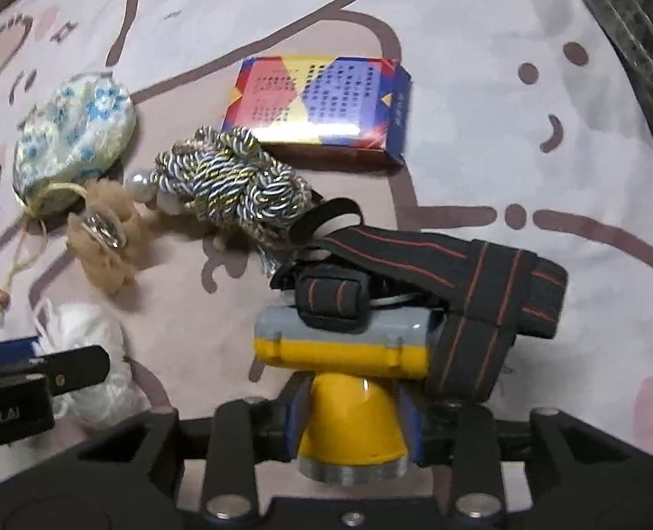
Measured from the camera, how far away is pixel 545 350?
18.2cm

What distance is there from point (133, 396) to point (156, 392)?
0.014m

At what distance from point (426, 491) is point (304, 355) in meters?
0.108

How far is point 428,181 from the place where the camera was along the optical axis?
209mm

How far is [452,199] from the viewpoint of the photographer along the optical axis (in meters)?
0.205

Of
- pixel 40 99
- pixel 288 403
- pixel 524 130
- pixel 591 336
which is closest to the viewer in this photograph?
pixel 288 403

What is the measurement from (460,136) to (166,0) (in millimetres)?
256

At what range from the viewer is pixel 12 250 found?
24.7 centimetres

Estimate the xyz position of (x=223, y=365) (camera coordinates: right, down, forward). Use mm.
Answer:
(-52, 50, 203)

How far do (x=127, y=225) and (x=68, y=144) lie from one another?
3.35 inches

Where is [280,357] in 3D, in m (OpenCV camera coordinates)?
(-0.013, 0.026, 0.119)

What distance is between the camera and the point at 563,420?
0.248 feet

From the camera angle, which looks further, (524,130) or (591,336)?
(524,130)

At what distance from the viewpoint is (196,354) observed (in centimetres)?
20.7

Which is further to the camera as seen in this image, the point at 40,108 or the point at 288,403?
the point at 40,108

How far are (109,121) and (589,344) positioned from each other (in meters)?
0.297

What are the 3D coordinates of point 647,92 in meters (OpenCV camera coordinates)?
(0.202, -0.114, 0.198)

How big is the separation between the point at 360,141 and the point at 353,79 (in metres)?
0.039

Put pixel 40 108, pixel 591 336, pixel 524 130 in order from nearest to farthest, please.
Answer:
pixel 591 336 → pixel 524 130 → pixel 40 108

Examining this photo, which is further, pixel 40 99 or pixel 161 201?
pixel 40 99

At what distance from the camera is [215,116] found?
0.780ft

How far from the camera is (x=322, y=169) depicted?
0.715ft

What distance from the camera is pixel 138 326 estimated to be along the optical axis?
216 millimetres
